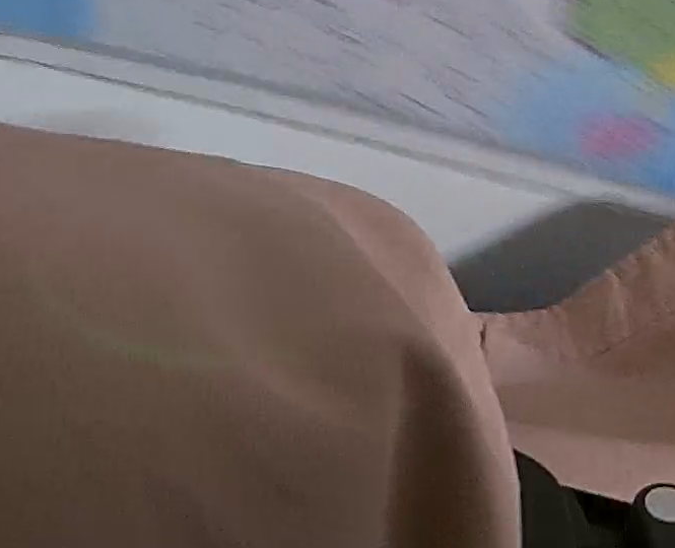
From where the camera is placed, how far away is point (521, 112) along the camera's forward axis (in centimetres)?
27.1

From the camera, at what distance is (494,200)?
0.967 ft

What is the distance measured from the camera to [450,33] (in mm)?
250

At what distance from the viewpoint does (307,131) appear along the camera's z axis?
0.281 metres

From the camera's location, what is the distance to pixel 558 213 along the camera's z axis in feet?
0.966

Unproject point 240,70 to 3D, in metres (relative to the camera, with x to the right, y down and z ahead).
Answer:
(-0.044, -0.091, 0.268)

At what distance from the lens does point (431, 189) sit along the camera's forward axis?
0.293 meters

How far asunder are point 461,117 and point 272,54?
9.0 cm

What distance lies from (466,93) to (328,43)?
0.066 meters

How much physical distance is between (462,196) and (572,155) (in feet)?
0.191

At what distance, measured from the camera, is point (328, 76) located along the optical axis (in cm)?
26.8

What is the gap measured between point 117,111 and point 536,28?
0.649ft

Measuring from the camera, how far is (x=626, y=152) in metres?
0.279

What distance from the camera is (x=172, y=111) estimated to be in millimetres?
278

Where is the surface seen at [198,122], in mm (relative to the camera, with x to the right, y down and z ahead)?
(-65, -70, 279)

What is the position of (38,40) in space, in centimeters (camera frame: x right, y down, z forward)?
(-14.6, -11.0, 26.2)

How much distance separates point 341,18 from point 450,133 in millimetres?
73
